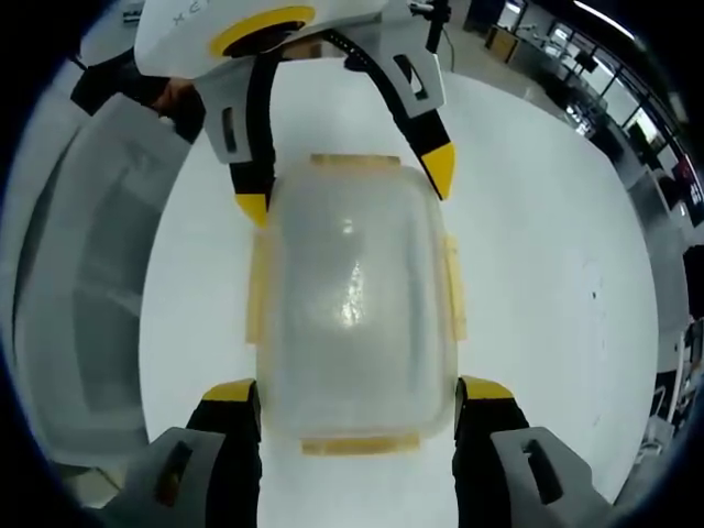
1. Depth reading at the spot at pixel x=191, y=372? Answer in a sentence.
Its depth is about 16.1 centimeters.
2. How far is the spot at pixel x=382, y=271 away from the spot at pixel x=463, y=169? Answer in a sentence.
That's roughly 19.6 centimeters.
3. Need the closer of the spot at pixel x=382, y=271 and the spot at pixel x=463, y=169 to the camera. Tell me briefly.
The spot at pixel x=382, y=271, it seems.
